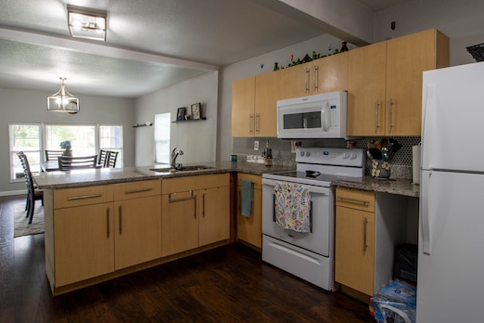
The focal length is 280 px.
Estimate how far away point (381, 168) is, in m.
2.41
